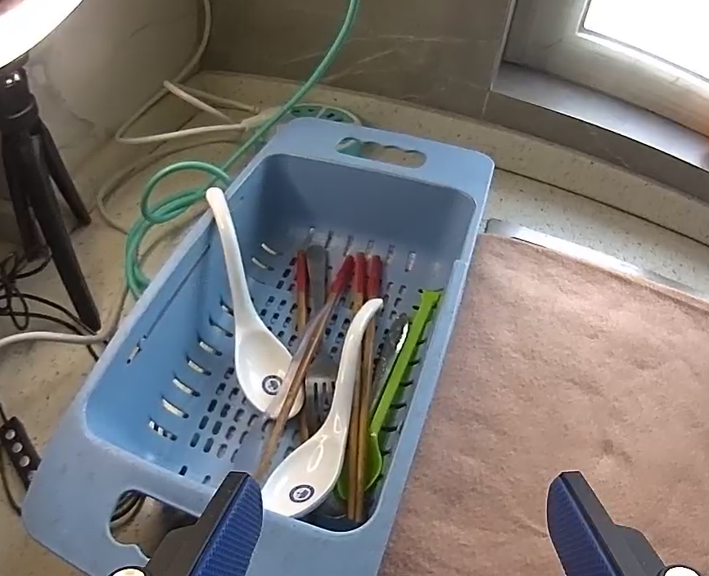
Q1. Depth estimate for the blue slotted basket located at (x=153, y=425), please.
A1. 11.9 inches.

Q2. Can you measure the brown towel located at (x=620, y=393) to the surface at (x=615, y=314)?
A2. 2.9 inches.

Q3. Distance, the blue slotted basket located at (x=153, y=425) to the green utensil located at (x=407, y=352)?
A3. 7.1 inches.

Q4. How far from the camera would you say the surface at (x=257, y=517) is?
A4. 4.2 inches.

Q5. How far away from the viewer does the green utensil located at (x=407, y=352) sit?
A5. 13.5 inches.

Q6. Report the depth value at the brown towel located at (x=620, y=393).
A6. 12.1 inches.

